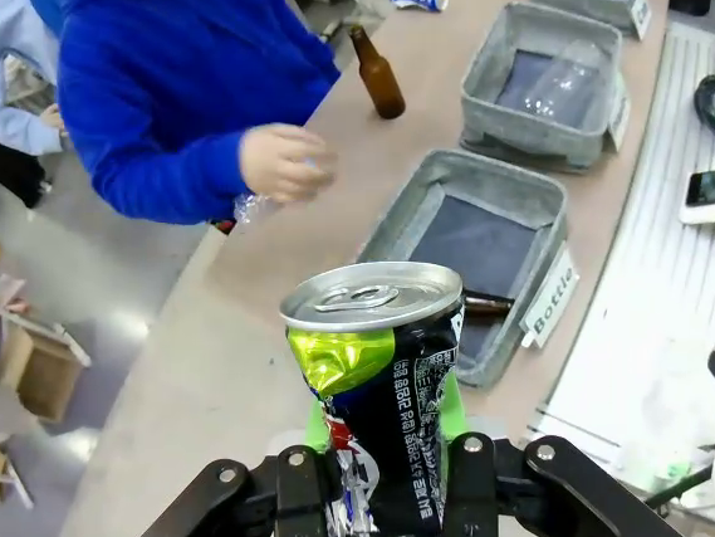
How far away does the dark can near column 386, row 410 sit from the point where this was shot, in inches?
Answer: 4.2 inches.
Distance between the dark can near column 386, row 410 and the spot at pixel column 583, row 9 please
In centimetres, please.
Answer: 91.2 centimetres.
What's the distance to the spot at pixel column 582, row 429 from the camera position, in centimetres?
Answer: 59.9 centimetres.
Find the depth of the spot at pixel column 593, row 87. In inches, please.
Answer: 26.1 inches.
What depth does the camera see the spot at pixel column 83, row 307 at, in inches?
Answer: 90.0 inches.
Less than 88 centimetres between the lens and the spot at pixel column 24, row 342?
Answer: No.
